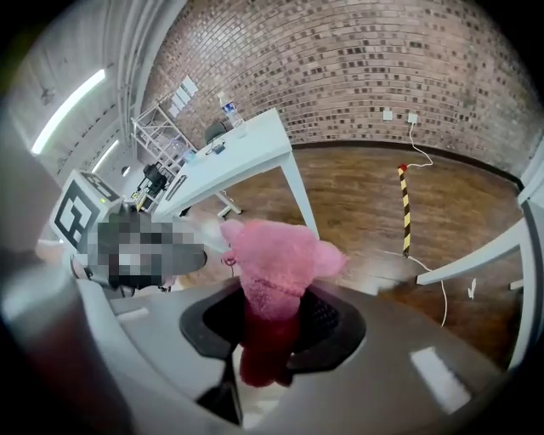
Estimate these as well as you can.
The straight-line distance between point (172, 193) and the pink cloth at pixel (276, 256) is 0.710 m.
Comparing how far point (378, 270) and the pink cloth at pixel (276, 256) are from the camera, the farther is point (378, 270).
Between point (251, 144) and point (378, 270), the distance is 0.970 m.
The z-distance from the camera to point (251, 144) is 0.434 m.
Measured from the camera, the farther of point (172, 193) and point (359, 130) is point (359, 130).
